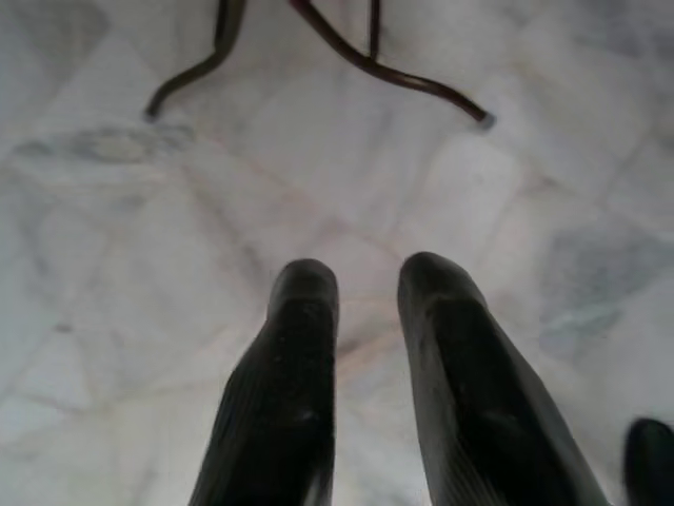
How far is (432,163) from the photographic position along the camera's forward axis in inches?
29.08

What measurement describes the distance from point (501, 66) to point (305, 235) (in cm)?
48.5

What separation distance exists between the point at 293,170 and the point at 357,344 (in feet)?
1.100

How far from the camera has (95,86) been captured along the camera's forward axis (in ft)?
2.842

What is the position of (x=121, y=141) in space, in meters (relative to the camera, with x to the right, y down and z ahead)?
(-0.426, -0.222, 0.836)

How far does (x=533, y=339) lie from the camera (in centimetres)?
63.7

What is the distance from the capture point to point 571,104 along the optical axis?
77.9cm

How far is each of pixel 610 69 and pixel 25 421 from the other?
1.244 m

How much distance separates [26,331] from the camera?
0.791 meters

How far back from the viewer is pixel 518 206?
0.703 metres

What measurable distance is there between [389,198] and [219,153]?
33.6 centimetres

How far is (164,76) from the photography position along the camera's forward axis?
85.2cm

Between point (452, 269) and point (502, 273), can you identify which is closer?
point (452, 269)

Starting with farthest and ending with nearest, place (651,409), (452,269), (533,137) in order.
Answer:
(533,137), (651,409), (452,269)

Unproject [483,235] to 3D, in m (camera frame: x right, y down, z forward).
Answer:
(0.235, -0.030, 0.688)

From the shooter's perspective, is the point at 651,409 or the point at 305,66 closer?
the point at 651,409

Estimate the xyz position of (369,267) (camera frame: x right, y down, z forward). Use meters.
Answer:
(0.051, 0.021, 0.702)

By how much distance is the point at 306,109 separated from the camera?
31.88 inches

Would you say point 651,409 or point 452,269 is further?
point 651,409

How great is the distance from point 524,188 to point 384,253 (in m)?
0.264

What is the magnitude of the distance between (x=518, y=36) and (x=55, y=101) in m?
0.933

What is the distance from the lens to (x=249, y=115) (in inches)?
32.25

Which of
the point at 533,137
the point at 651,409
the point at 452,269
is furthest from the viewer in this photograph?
the point at 533,137
